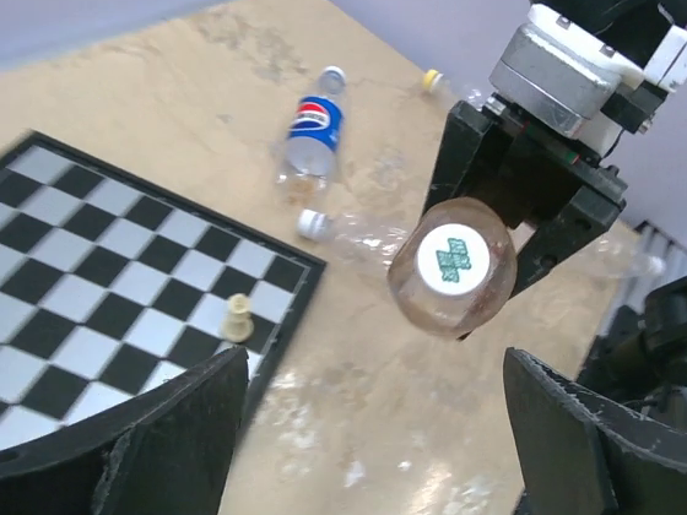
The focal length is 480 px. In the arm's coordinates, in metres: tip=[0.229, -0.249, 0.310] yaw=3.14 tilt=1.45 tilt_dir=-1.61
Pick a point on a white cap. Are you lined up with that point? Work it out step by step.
White cap: pixel (454, 256)
Going straight down, the gripper lands at: (281, 510)
Error right in the picture ≈ 0.033 m
Error up in the picture ≈ 0.050 m
Picture right, in the arm's axes = (cos(yaw), sin(yaw)) = (cos(3.14), sin(3.14)) = (-1.000, 0.002)
Picture up, in the arm's axes = (-sin(yaw), cos(yaw)) = (-0.002, -1.000)
Move = error right × picture right + error up × picture up = 0.033 × (-1.000, 0.002) + 0.050 × (-0.002, -1.000) = (-0.033, -0.050) m
Target = tip + move = (0.229, -0.249) + (-0.033, -0.050) = (0.196, -0.299) m
Distance to move = √((-0.033)² + (-0.050)²) = 0.060 m
Lined up (within 0.02 m)? 0.060 ≥ 0.02, so no
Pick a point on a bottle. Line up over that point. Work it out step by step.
Bottle: pixel (307, 168)
Going straight down, the gripper lands at: (281, 510)
Error right in the picture ≈ -0.021 m (measured in the arm's xy plane; from this camera angle, the point appears right of the landing spot)
Error up in the picture ≈ 0.339 m
Picture right, in the arm's axes = (cos(yaw), sin(yaw)) = (cos(3.14), sin(3.14)) = (-1.000, 0.002)
Picture up, in the arm's axes = (-sin(yaw), cos(yaw)) = (-0.002, -1.000)
Move = error right × picture right + error up × picture up = -0.021 × (-1.000, 0.002) + 0.339 × (-0.002, -1.000) = (0.020, -0.339) m
Target = tip + move = (0.229, -0.249) + (0.020, -0.339) = (0.249, -0.588) m
Distance to move = √(0.020² + (-0.339)²) = 0.340 m
Lined up before moving (within 0.02 m)? 0.340 ≥ 0.02, so no
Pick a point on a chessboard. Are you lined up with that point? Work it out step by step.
Chessboard: pixel (120, 272)
Going straight down, the gripper lands at: (281, 510)
Error right in the picture ≈ -0.166 m
Error up in the picture ≈ 0.179 m
Picture right, in the arm's axes = (cos(yaw), sin(yaw)) = (cos(3.14), sin(3.14)) = (-1.000, 0.002)
Picture up, in the arm's axes = (-sin(yaw), cos(yaw)) = (-0.002, -1.000)
Move = error right × picture right + error up × picture up = -0.166 × (-1.000, 0.002) + 0.179 × (-0.002, -1.000) = (0.166, -0.179) m
Target = tip + move = (0.229, -0.249) + (0.166, -0.179) = (0.395, -0.428) m
Distance to move = √(0.166² + (-0.179)²) = 0.244 m
Lined up (within 0.02 m)? 0.244 ≥ 0.02, so no
